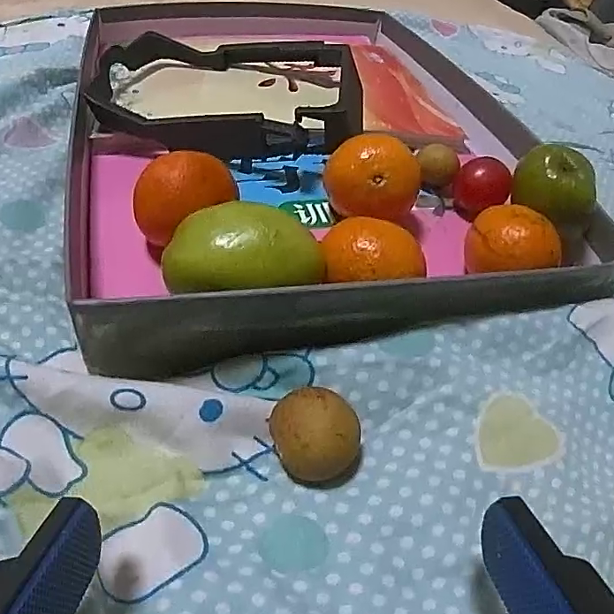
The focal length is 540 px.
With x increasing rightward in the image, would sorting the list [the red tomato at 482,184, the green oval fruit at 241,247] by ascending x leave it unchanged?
no
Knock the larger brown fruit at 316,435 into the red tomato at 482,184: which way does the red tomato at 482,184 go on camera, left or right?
right
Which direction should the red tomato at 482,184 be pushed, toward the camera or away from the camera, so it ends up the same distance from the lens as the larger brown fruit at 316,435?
toward the camera
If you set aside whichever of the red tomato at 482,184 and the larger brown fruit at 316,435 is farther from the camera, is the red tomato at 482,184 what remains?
no
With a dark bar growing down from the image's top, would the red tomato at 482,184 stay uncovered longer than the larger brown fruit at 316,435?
no
